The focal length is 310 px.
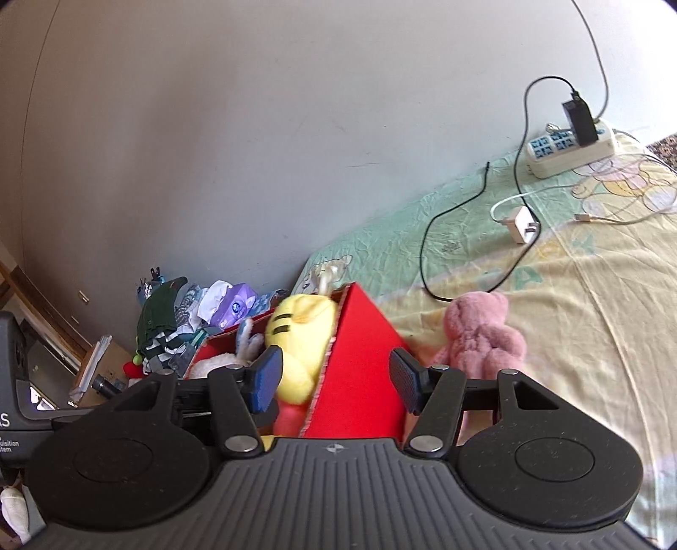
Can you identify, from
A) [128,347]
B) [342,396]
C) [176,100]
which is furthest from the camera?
[128,347]

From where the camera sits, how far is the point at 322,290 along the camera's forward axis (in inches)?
24.40

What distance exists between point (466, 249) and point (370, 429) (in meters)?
0.29

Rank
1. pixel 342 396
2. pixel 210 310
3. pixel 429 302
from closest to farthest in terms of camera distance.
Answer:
pixel 342 396 < pixel 429 302 < pixel 210 310

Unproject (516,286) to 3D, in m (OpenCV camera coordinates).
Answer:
(0.205, 0.012, 0.318)

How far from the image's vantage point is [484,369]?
23.7 cm

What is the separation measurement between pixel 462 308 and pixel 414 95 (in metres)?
0.43

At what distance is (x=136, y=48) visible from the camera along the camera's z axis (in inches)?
20.04

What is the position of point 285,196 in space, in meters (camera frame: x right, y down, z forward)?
(-0.119, -0.185, 0.721)

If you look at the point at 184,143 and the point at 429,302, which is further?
the point at 184,143

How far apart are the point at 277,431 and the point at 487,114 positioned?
1.991 ft

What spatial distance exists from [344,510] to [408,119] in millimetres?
623

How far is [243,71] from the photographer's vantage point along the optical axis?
1.762 ft

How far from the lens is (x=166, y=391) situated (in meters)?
0.07

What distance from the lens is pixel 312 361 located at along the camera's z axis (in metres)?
0.24

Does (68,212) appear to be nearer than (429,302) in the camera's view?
No

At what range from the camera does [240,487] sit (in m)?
0.04

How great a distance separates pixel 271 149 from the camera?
650mm

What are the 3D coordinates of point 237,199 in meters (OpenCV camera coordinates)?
(-0.251, -0.192, 0.756)

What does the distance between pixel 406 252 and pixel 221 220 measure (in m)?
0.53

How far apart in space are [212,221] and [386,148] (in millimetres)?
510

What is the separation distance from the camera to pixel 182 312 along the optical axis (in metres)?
0.80
